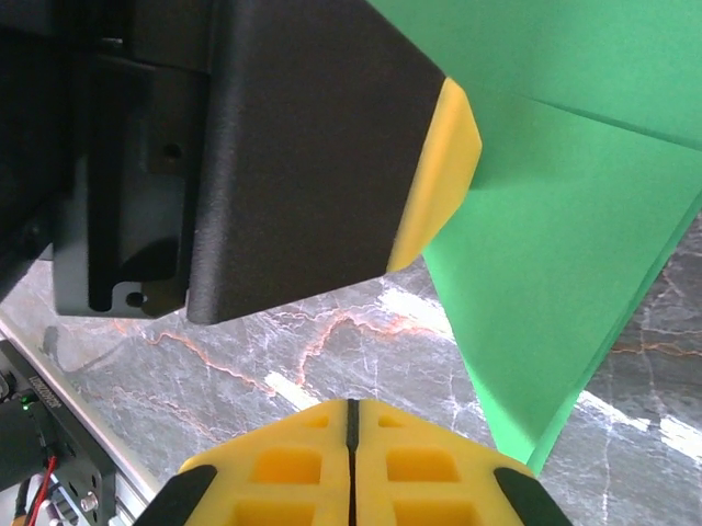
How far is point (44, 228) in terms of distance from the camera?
0.215 feet

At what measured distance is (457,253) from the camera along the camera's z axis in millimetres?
115

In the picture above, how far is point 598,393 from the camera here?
101 millimetres

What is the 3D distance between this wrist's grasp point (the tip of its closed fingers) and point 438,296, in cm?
4.4

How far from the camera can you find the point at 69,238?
6.5 centimetres

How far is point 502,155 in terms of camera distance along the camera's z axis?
104mm

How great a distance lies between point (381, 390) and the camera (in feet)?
0.460

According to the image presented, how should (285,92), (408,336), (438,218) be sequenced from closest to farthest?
1. (285,92)
2. (438,218)
3. (408,336)

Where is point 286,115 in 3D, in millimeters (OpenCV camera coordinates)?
(-10, -21, 61)

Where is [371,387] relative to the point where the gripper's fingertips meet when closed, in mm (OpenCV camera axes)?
(5, 7, 49)

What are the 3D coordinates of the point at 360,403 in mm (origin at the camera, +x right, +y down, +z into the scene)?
(1, 29, 86)

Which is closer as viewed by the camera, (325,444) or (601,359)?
(325,444)

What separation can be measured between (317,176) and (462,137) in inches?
1.22

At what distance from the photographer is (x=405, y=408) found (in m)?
0.136

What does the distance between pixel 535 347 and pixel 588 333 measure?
0.013 m

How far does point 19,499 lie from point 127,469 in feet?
0.481

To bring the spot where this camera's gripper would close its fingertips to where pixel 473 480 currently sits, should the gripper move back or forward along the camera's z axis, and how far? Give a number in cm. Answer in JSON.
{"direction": "back", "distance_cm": 3.3}

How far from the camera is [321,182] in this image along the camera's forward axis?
0.068 metres

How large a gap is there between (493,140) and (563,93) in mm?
18

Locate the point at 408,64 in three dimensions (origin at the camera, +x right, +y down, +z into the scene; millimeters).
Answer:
(8, -29, 64)

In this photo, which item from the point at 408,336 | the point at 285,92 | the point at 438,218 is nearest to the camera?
the point at 285,92

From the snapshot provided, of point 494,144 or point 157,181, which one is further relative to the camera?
point 494,144

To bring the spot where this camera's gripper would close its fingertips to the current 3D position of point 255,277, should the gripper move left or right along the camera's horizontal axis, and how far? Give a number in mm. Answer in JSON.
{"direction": "left", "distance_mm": 17}

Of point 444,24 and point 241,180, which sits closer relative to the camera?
point 241,180

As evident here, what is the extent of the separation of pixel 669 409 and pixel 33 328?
41.7 cm

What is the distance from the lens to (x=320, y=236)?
0.072 m
